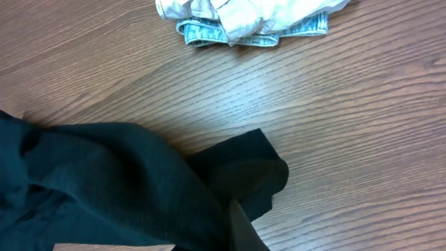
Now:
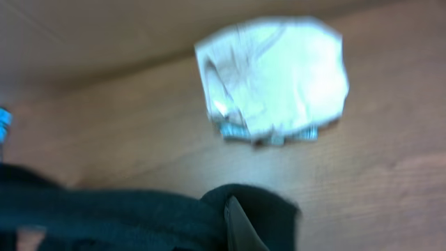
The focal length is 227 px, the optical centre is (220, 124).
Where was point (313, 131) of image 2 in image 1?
[323, 19]
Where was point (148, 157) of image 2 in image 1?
[93, 86]
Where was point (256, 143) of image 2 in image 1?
[237, 49]
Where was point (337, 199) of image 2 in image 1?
[351, 115]
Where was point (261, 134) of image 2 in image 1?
[244, 30]
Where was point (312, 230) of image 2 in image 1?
[317, 156]
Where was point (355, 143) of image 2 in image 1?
[381, 32]
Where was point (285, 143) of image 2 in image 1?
[280, 43]
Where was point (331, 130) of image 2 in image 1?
[347, 17]
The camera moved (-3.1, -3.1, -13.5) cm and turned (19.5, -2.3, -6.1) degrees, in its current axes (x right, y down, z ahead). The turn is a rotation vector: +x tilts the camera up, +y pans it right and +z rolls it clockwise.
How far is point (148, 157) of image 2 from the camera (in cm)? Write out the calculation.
In image 1: (93, 86)
Lens distortion: small
Corrected for the turn = (93, 86) rotated by (-19.5, 2.3, 6.1) degrees = (106, 151)
Shift in x = 106 - 148 = -42 px
Pixels from centre = 106 - 220 = -114 px
Depth = (focal length * move right - pixels from centre * move ahead) / shift = (227 * (-3.1) - (-114) * (-13.5)) / (-42) = (-703.7 - 1539) / (-42) = -2242.7 / (-42) = 53.4 cm
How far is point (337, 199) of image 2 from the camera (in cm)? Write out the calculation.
In image 1: (351, 115)
Lens distortion: small
Corrected for the turn = (351, 115) rotated by (-19.5, 2.3, 6.1) degrees = (368, 211)
Shift in x = 368 - 337 = 31 px
Pixels from centre = 368 - 220 = 148 px
Depth = (focal length * move right - pixels from centre * move ahead) / shift = (227 * (-3.1) - 148 * (-13.5)) / 31 = (-703.7 - (-1998)) / 31 = 1294.3 / 31 = 41.8 cm
